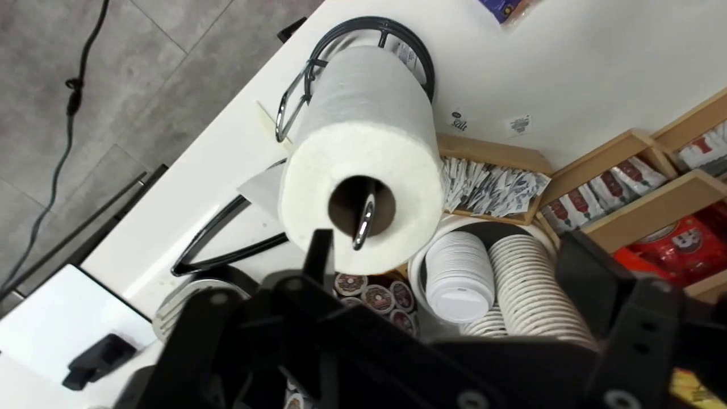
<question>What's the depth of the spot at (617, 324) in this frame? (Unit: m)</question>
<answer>0.092 m</answer>
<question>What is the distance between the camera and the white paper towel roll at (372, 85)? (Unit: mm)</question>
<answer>304 mm</answer>
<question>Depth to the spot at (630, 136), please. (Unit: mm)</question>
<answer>553 mm</answer>
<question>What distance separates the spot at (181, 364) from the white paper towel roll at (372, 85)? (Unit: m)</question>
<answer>0.253 m</answer>
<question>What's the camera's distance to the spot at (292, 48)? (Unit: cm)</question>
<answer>52.1 cm</answer>
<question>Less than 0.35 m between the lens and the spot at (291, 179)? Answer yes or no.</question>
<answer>Yes</answer>
